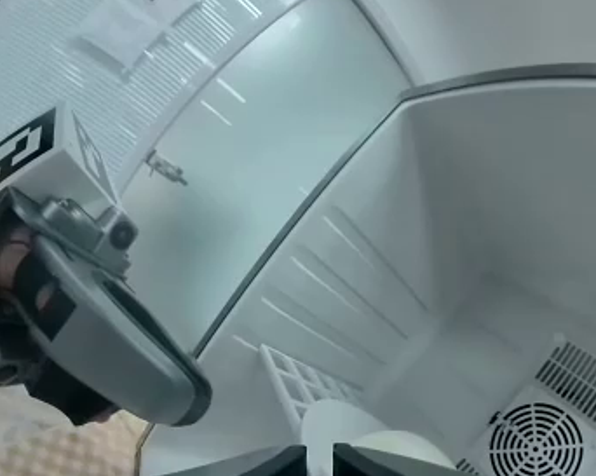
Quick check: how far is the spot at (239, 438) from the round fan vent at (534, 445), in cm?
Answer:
28.1
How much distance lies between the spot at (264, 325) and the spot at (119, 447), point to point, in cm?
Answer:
24.2
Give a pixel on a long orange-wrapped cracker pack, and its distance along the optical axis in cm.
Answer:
No long orange-wrapped cracker pack visible
